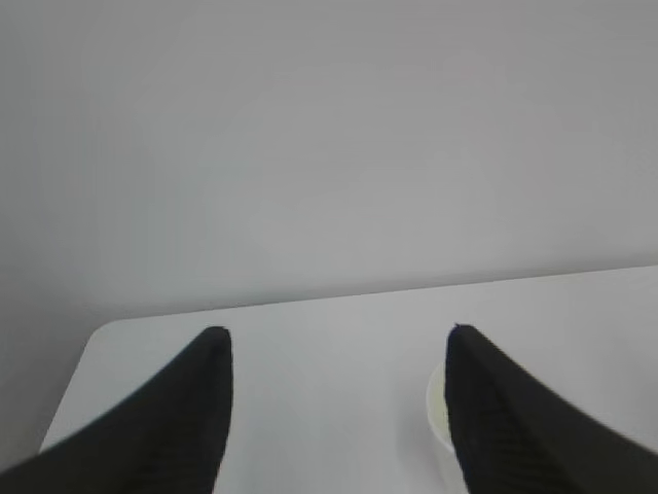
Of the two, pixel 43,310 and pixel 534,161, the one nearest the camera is pixel 534,161.
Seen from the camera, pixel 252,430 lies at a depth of 50.6 centimeters.
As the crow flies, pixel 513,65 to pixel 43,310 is 62.8 centimeters.
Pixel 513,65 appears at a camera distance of 47.6 centimeters.
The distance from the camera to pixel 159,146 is 52.4 centimeters.
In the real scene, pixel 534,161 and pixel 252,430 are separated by 40.4 centimeters, point to point.
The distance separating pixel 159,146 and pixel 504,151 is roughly 35.9 centimeters.
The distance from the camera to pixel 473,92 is 49.1 centimeters.
